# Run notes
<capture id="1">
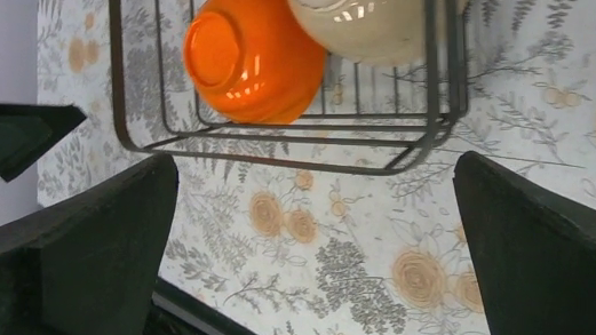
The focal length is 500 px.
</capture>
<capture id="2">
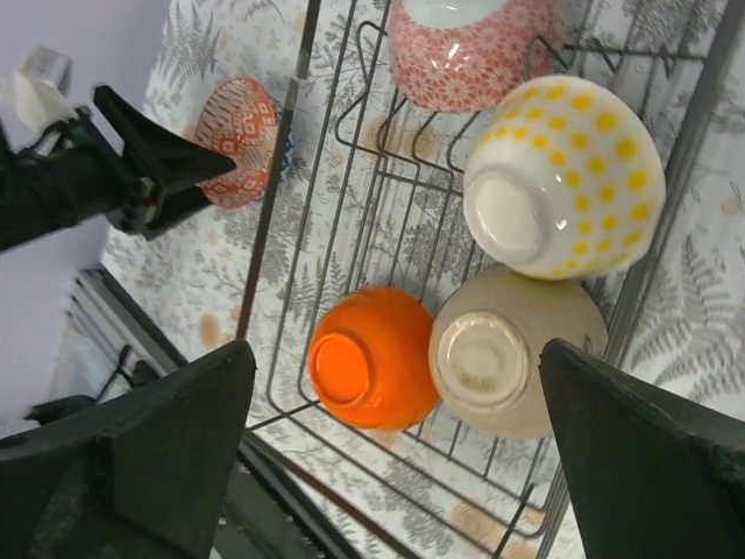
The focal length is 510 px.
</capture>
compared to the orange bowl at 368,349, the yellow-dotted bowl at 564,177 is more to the right in this shot.
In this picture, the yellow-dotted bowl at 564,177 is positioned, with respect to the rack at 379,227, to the right.
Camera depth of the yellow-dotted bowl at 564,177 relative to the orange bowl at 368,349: closer.
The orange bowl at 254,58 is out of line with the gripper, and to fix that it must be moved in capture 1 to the right.
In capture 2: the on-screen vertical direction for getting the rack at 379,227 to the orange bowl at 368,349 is down
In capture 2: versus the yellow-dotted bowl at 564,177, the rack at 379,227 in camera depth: farther
